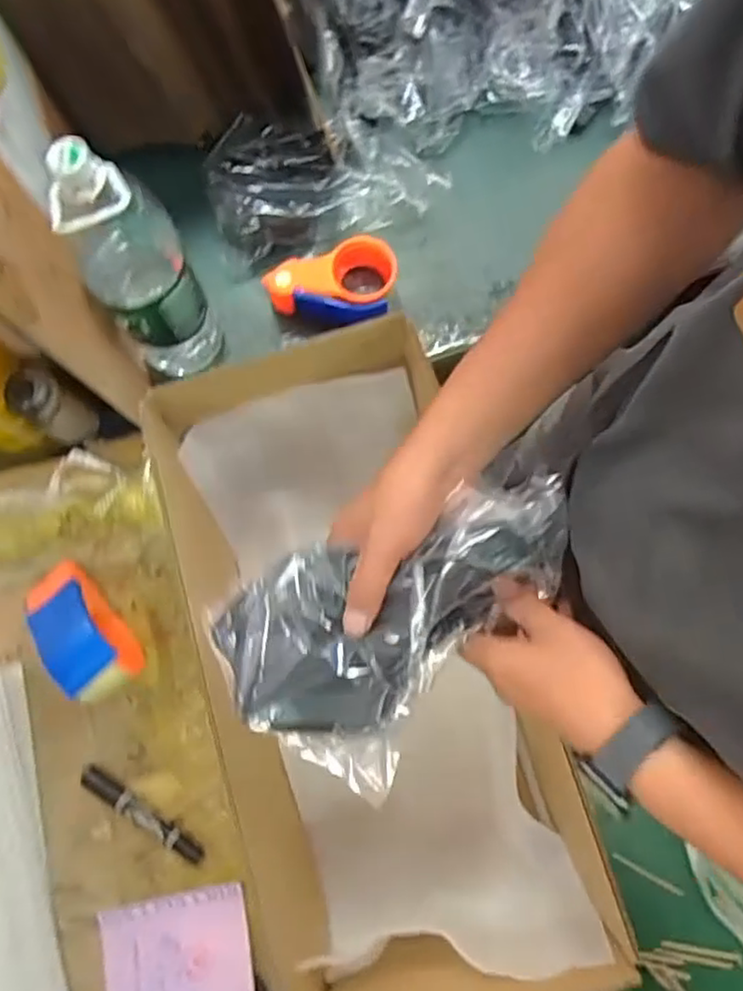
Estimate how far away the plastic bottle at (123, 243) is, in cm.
70.4
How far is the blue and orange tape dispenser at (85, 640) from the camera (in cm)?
66.2
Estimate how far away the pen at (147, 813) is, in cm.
65.3
